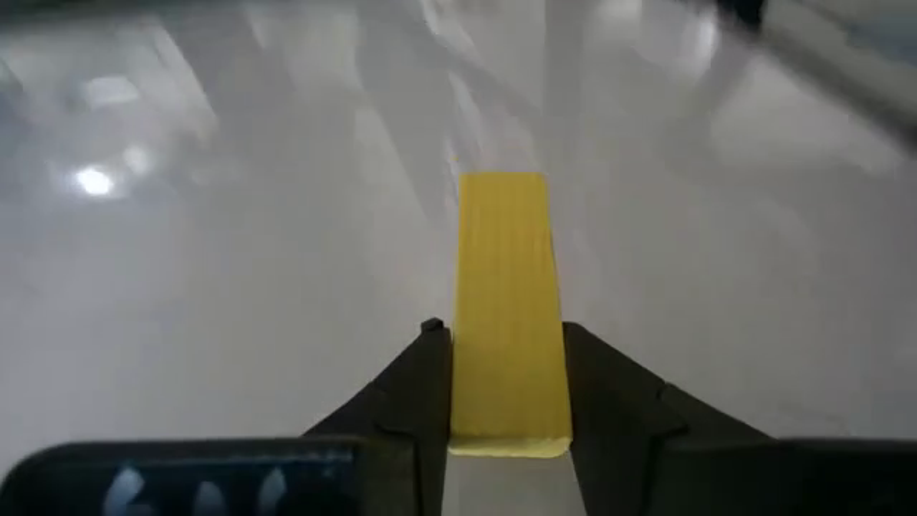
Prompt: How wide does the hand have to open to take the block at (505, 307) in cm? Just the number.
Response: 2.3

